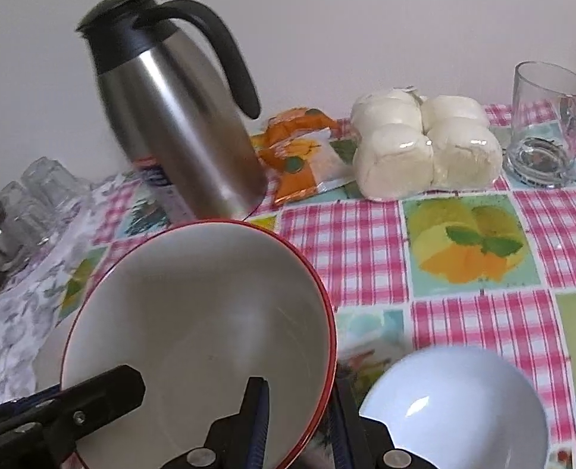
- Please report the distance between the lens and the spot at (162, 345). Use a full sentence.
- From the viewpoint of this photo, the spot at (162, 345) is 6.5 inches away.
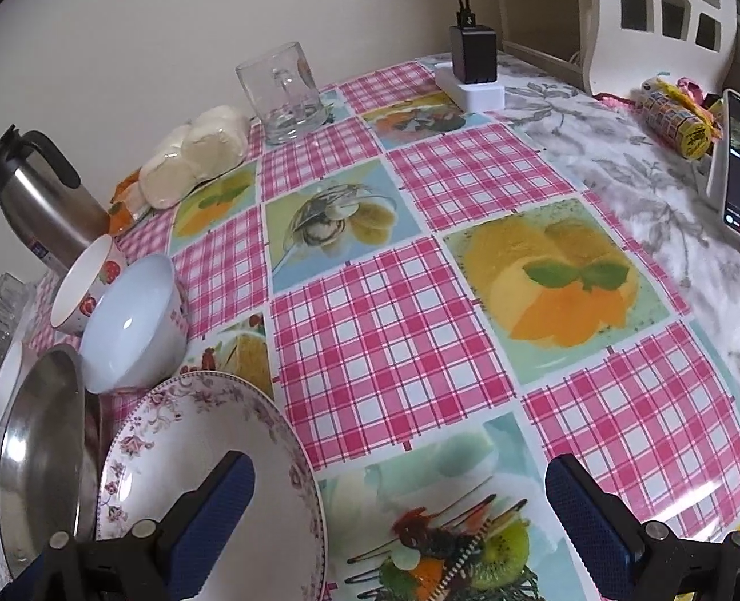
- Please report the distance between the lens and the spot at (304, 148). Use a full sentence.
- From the viewpoint of this photo, the spot at (304, 148) is 14.4 inches away.
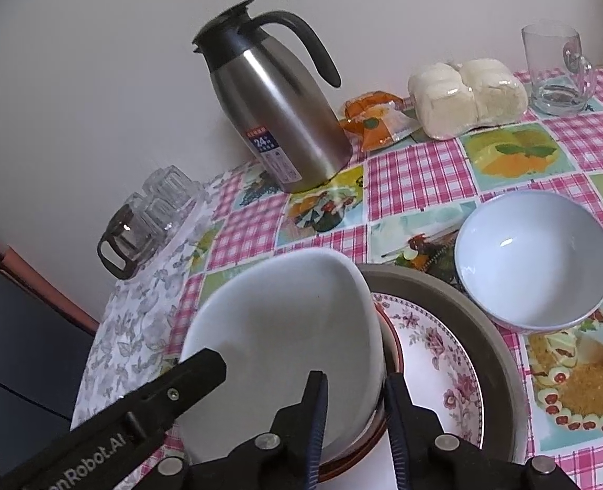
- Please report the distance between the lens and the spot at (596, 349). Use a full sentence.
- From the viewpoint of this photo, the spot at (596, 349) is 5.7 inches away.
